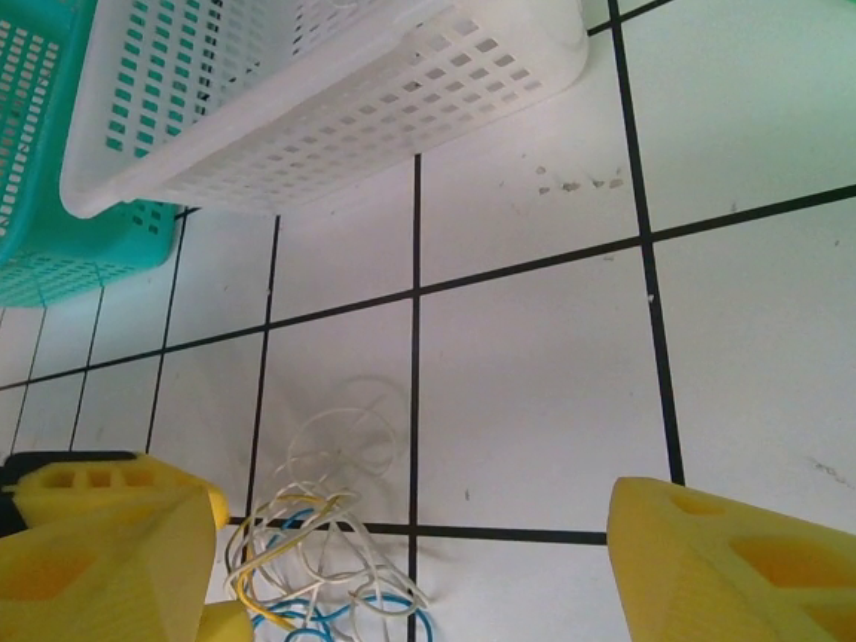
compared to the white basket at (324, 57), the teal basket at (3, 245) is more to the left in this shot.
Vertical direction in the photo, the white basket at (324, 57) to the teal basket at (3, 245): down.
the white basket at (324, 57) is the destination; in depth from the camera, the teal basket at (3, 245) goes closer
